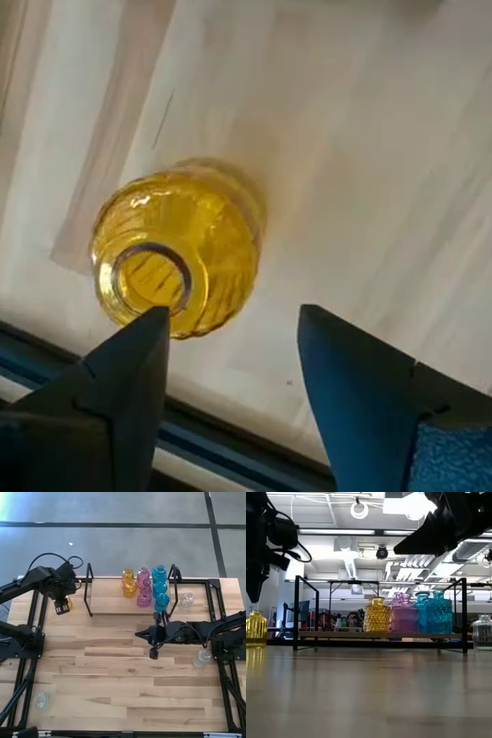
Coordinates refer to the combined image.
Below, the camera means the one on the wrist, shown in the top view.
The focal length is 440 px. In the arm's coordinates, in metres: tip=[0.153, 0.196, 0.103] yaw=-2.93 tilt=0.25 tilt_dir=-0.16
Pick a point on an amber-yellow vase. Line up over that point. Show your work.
Amber-yellow vase: pixel (175, 267)
Where the gripper would land: (275, 230)
Error right in the image ~ -0.025 m
Error up in the image ~ 0.005 m, ignoring height (the point only appears below the landing spot because of the viewpoint)
Image right, in the arm's axes = (cos(yaw), sin(yaw)) = (cos(-2.93), sin(-2.93)) = (-0.978, -0.210)
Image up, in the arm's axes = (-sin(yaw), cos(yaw)) = (0.210, -0.978)
Move = error right * image right + error up * image up = -0.025 * (-0.978, -0.210) + 0.005 * (0.210, -0.978) = (0.025, 0.000) m
Target = tip + move = (0.153, 0.196) + (0.025, 0.000) = (0.178, 0.196) m
Length of the move = sqrt(0.025**2 + 0.000**2) = 0.025 m
Lined up already (within 0.02 m)? 0.025 >= 0.02, so no
